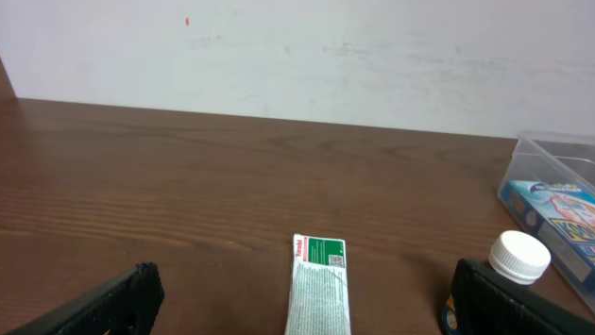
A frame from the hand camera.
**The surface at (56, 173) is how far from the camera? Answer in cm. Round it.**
Estimated at 42 cm.

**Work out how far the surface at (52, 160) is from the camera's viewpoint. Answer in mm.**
It's roughly 440 mm from the lens.

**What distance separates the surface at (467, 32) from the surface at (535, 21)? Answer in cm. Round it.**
approx 11 cm

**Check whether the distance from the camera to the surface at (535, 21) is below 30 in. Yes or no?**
yes

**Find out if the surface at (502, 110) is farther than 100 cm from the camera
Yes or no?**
no

